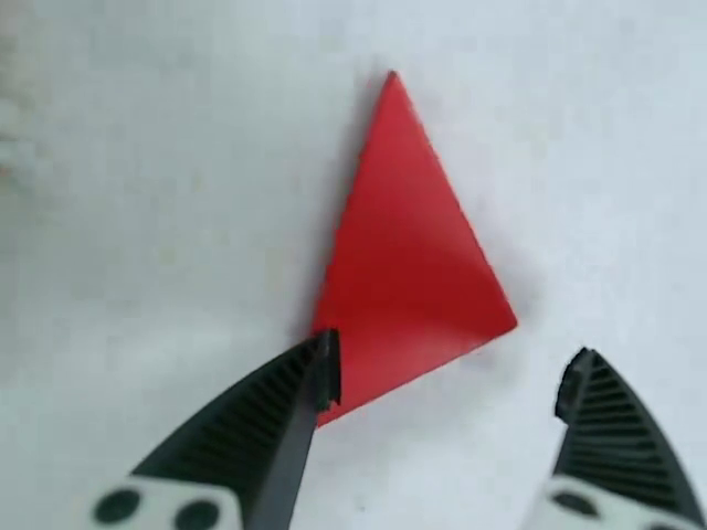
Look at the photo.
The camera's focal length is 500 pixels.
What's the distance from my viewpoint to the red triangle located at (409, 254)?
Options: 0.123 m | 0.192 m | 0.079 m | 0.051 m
0.123 m
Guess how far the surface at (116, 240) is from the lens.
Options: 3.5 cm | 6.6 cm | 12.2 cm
12.2 cm
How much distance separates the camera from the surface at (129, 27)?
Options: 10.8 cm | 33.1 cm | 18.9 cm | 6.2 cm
10.8 cm
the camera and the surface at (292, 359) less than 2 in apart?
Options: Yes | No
No
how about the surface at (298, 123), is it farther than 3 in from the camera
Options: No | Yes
Yes
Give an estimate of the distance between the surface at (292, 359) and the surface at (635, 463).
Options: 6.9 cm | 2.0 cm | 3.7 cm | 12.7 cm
6.9 cm
